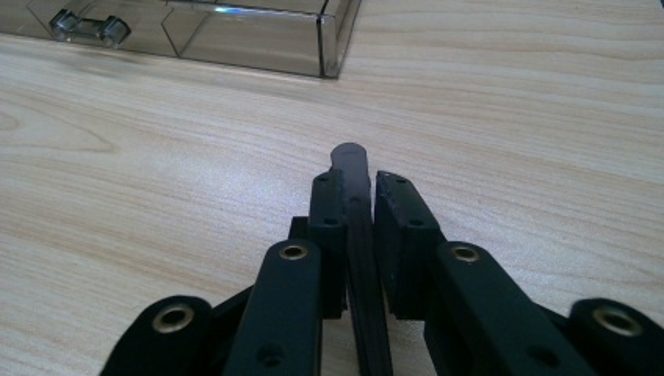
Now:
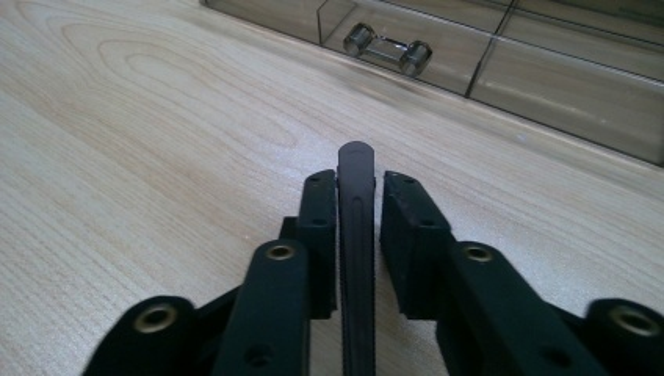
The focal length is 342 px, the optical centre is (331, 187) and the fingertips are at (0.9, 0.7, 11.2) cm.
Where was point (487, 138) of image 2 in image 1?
[192, 86]
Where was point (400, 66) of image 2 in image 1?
[103, 41]
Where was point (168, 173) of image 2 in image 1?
out of view
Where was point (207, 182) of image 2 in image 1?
out of view
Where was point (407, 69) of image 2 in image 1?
[108, 42]
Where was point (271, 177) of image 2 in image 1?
out of view
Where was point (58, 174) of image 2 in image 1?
out of view
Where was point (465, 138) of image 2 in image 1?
[172, 89]
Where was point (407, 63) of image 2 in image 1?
[105, 37]
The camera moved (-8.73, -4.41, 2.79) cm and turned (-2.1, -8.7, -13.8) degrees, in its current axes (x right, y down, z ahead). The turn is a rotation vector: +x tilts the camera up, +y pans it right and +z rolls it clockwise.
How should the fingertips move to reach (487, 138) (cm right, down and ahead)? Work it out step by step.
In image 1: (192, 86)
Lens distortion: small
Corrected for the turn = (192, 86) rotated by (2.1, 8.7, 13.8) degrees = (276, 54)
Parallax in x = 276 - 487 = -211 px
Pixels from centre = 276 - 331 = -55 px
Depth = (focal length · move right - pixels from centre · move ahead) / parallax = (342 · (-8.73) - (-55) · 2.79) / (-211) = (-2985.66 - (-153.45)) / (-211) = -2832.21 / (-211) = 13.4 cm
Right of the camera = (x - centre x) · depth / focal length = (487 - 331) · 13.4 / 342 = 6.1 cm
Down from the camera = (y - centre y) · depth / focal length = (138 - 187) · 13.4 / 342 = -1.9 cm
Offset = (right, down, depth) - fingertips = (6.1, -1.9, 13.4) - (0.9, 0.7, 11.2) = (5.2, -2.6, 2.2) cm
Between the fingers? no
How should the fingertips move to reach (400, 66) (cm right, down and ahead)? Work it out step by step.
In image 1: (103, 41)
Lens distortion: small
Corrected for the turn = (103, 41) rotated by (2.1, 8.7, 13.8) degrees = (207, -4)
Parallax in x = 207 - 400 = -193 px
Pixels from centre = 207 - 331 = -124 px
Depth = (focal length · move right - pixels from centre · move ahead) / parallax = (342 · (-8.73) - (-124) · 2.79) / (-193) = (-2985.66 - (-345.96)) / (-193) = -2639.7 / (-193) = 13.7 cm
Right of the camera = (x - centre x) · depth / focal length = (400 - 331) · 13.7 / 342 = 2.8 cm
Down from the camera = (y - centre y) · depth / focal length = (66 - 187) · 13.7 / 342 = -4.8 cm
Offset = (right, down, depth) - fingertips = (2.8, -4.8, 13.7) - (0.9, 0.7, 11.2) = (1.9, -5.5, 2.5) cm
Between the fingers? no
